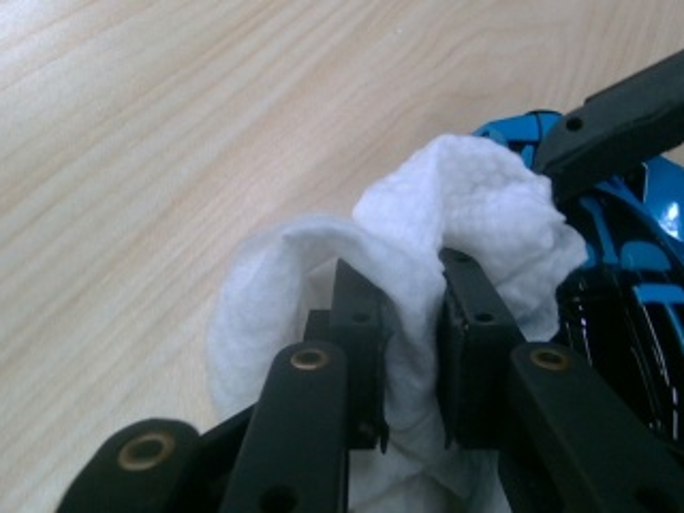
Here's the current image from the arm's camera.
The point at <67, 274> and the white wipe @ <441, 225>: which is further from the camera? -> point at <67, 274>
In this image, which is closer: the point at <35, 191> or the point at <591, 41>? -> point at <35, 191>
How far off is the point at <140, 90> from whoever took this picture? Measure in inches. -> 5.1
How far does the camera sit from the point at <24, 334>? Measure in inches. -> 4.0
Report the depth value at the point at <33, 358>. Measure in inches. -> 3.9
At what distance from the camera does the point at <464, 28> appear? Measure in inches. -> 6.4
